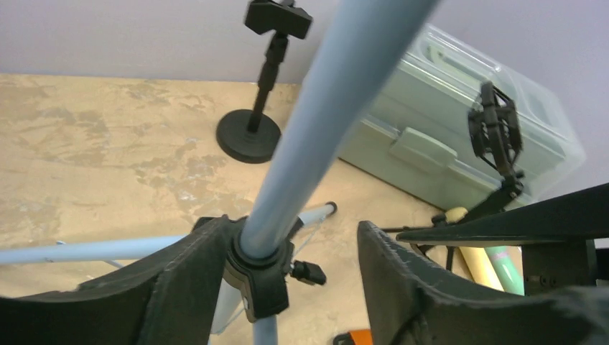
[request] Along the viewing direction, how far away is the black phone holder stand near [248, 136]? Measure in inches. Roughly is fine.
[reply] Looks like 20in.
